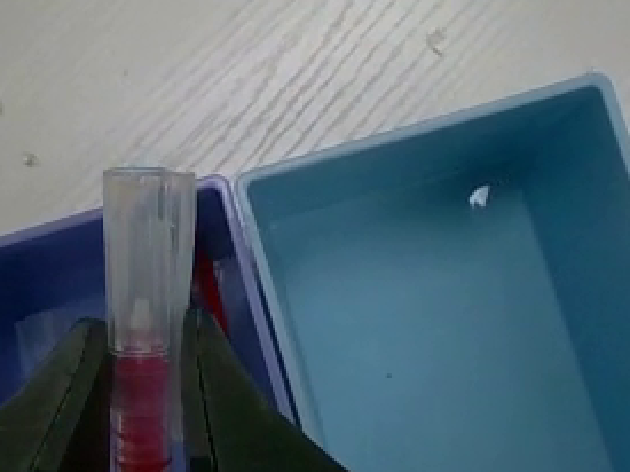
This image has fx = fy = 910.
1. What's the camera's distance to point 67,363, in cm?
11.8 cm
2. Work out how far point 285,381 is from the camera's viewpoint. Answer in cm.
17.4 cm
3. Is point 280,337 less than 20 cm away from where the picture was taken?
yes
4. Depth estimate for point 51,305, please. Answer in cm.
23.3 cm
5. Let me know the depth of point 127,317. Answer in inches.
5.7 in
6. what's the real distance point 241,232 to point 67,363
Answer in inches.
2.4 in
